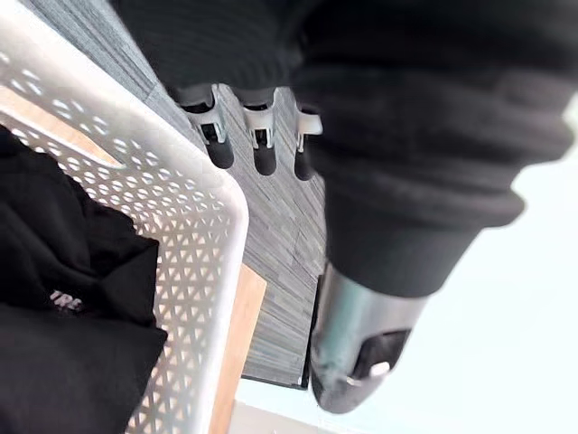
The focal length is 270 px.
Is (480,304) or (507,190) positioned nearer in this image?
(507,190)

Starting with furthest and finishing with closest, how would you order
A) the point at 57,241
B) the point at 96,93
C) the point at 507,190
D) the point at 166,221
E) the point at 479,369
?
the point at 479,369 > the point at 166,221 > the point at 57,241 > the point at 96,93 > the point at 507,190

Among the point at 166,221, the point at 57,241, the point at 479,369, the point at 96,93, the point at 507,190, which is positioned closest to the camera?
the point at 507,190

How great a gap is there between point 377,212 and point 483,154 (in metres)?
0.019

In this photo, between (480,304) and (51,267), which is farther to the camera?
(480,304)

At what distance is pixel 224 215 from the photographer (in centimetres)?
20.4

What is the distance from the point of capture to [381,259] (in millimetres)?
58

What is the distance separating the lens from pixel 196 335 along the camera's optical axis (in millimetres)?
173

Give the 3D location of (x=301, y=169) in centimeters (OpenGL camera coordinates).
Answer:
(0.4, 3.4, -16.2)

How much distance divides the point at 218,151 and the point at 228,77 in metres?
0.096

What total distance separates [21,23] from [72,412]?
6.66 inches

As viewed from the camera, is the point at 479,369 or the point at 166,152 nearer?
the point at 166,152

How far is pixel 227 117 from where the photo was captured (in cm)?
98.9

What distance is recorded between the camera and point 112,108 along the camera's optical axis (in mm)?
141

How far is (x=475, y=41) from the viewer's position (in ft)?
0.117

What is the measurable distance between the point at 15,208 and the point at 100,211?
2.40 inches

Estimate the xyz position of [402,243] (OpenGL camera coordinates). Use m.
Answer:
(0.022, -0.004, -0.055)

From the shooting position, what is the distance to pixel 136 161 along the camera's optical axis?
0.581 feet

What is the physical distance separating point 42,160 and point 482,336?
1.511 meters

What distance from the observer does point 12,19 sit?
0.097 metres

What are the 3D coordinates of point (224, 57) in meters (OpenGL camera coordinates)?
(-0.016, 0.038, -0.062)

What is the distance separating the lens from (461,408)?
1.105 metres

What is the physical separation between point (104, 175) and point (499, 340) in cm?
149.7
